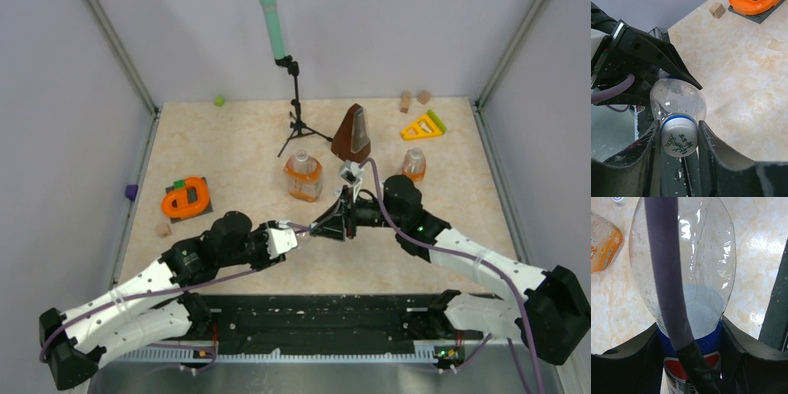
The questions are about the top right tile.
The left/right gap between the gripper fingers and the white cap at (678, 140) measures 0.2 cm to the left.
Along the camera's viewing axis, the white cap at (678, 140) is 12.7 cm out.
